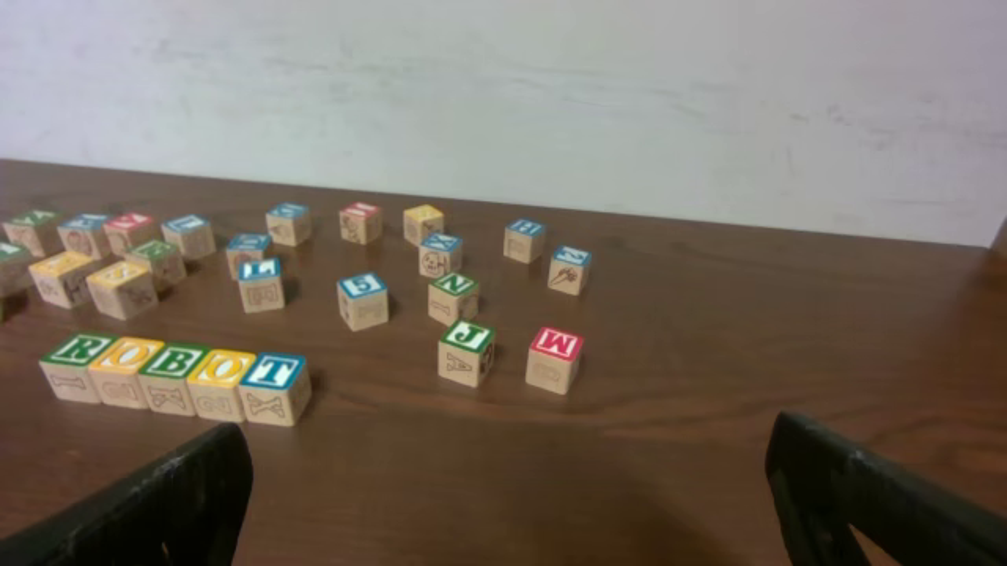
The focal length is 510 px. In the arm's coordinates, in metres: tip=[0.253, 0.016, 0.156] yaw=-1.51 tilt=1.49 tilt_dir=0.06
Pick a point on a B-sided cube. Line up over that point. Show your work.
B-sided cube: at (274, 387)
Going straight down, the gripper lands: below the picture
Error right in the picture ≈ -0.124 m
Error up in the picture ≈ 0.157 m
Picture right, in the arm's axes = (cos(yaw), sin(yaw)) = (cos(-1.51), sin(-1.51)) = (0.061, -0.998)
Picture up, in the arm's axes = (-sin(yaw), cos(yaw)) = (0.998, 0.061)
Move = error right × picture right + error up × picture up = -0.124 × (0.061, -0.998) + 0.157 × (0.998, 0.061) = (0.149, 0.133) m
Goal = tip + move = (0.253, 0.016) + (0.149, 0.133) = (0.402, 0.149) m
Distance to move = √(0.149² + 0.133²) = 0.200 m
Already lined up (within 0.02 m)? 0.200 ≥ 0.02, so no
